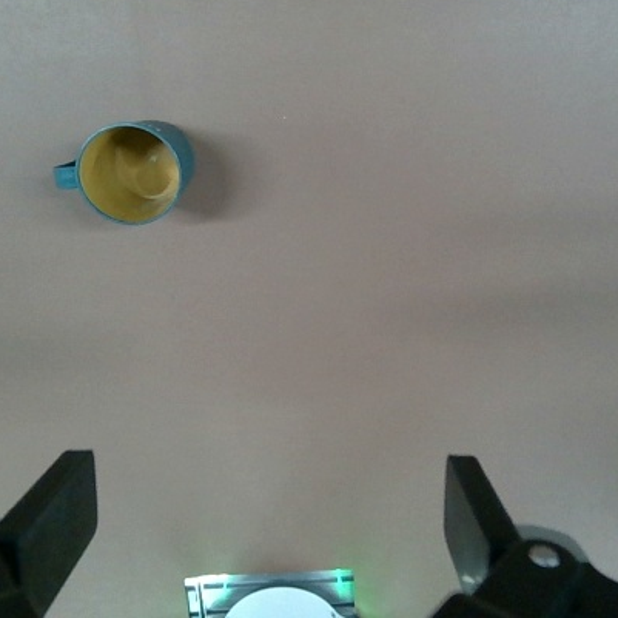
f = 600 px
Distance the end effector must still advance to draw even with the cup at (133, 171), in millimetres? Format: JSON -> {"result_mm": 412}
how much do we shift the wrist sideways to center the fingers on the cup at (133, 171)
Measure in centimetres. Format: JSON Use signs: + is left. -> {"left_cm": 16}
